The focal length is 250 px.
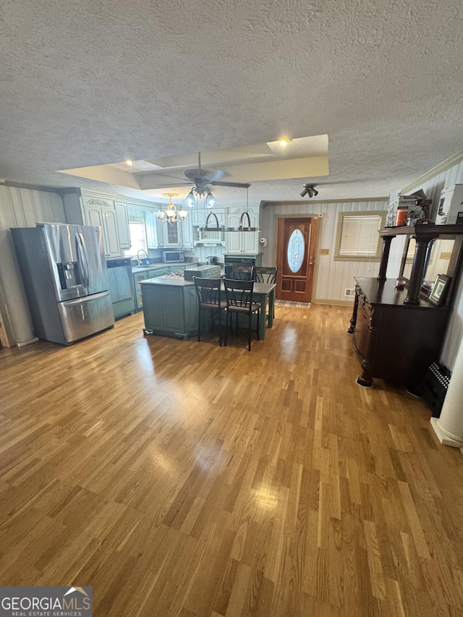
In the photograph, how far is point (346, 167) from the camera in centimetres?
284

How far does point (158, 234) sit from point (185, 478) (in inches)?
226

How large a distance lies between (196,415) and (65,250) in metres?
2.99

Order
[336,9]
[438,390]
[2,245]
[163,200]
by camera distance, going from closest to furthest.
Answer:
[336,9] → [438,390] → [2,245] → [163,200]

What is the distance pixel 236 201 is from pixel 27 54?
4.76 meters

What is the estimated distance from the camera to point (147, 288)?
394 centimetres

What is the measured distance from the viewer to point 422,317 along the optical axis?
7.73 ft

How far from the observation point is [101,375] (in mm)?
2910

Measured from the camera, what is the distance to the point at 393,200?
341 cm

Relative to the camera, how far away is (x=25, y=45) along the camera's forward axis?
1018 millimetres

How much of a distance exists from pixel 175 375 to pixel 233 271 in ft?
8.03

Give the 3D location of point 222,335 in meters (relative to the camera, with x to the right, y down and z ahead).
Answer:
(-0.15, 0.44, 4.09)

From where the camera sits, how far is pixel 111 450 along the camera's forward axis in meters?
1.89

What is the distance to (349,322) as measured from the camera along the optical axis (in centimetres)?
470

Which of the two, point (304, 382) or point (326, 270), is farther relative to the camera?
point (326, 270)

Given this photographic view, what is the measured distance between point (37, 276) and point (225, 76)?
12.1 feet

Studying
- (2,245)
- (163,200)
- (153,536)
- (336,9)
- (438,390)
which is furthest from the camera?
(163,200)

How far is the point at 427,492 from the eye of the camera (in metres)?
1.56

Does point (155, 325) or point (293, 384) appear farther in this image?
point (155, 325)

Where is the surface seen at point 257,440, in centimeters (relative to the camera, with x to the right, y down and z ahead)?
(21, 106, 197)

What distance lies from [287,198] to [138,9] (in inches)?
186

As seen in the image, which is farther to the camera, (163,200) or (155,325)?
(163,200)

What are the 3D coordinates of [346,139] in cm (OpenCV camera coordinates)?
(94, -138, 201)
